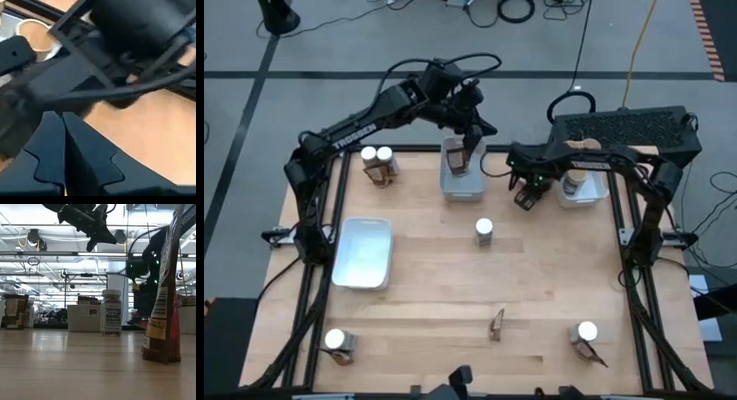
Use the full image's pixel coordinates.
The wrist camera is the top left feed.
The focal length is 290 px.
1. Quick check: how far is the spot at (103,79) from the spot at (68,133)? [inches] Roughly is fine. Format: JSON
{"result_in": 5}
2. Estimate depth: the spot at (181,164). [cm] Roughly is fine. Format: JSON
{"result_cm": 57}
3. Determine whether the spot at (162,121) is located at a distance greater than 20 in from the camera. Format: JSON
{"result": true}
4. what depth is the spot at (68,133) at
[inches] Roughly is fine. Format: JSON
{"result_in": 3}
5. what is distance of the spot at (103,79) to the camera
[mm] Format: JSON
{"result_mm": 212}
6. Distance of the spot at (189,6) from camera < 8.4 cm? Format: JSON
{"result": false}
